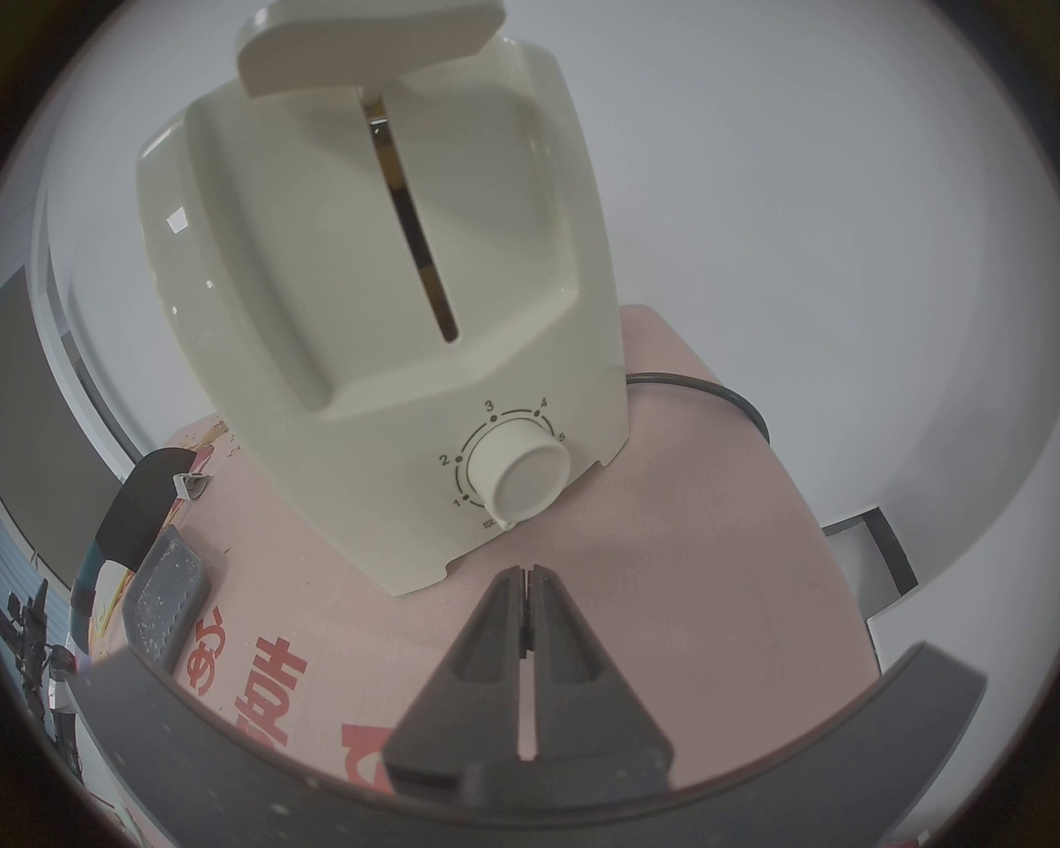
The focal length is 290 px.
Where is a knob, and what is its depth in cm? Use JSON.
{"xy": [528, 472], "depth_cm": 7.8}
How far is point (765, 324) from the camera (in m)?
0.28
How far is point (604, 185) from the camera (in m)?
0.22
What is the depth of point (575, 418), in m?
0.10
